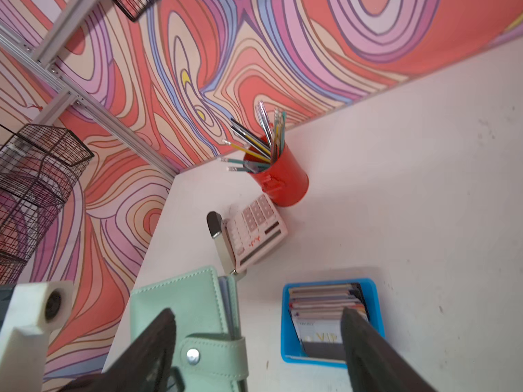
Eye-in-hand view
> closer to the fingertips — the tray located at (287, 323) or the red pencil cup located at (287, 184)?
tray
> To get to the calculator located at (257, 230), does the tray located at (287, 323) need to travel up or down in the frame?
up
